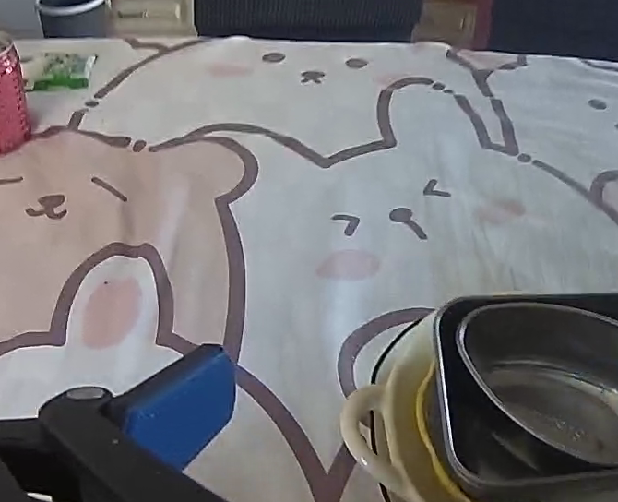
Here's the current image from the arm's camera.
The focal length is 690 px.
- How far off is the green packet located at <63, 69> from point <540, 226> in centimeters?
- I get 49.4 centimeters.
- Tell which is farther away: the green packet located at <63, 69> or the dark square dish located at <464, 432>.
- I think the green packet.
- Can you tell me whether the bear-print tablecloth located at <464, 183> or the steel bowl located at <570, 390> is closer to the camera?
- The closer one is the steel bowl.
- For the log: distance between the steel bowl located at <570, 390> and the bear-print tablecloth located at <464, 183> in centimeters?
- Close to 26.9 centimeters.
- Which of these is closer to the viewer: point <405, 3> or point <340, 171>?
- Point <340, 171> is nearer.
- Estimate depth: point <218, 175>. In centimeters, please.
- Its depth is about 55.6 centimeters.
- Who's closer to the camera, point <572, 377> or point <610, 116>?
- The nearer one is point <572, 377>.
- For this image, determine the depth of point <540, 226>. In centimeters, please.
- 52.4 centimeters or so.
